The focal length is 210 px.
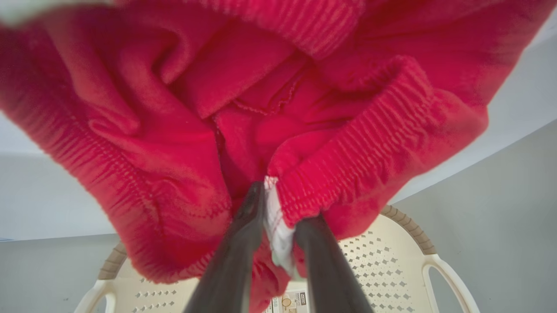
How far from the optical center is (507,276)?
1.202 feet

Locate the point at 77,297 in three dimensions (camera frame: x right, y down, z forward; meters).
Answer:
(-0.246, 0.178, 0.241)

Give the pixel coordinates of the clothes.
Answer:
(279, 109)

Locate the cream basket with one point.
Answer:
(439, 269)

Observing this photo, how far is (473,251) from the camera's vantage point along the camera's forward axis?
0.376 m

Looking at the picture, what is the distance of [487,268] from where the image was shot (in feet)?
1.199

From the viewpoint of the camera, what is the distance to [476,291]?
0.340 metres

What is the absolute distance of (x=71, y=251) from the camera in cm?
26.1

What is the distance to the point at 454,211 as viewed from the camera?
1.337ft

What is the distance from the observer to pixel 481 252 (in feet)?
1.244

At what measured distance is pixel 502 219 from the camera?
1.389ft

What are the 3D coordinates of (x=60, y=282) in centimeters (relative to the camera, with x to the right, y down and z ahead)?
(-27.1, 16.3, 24.3)
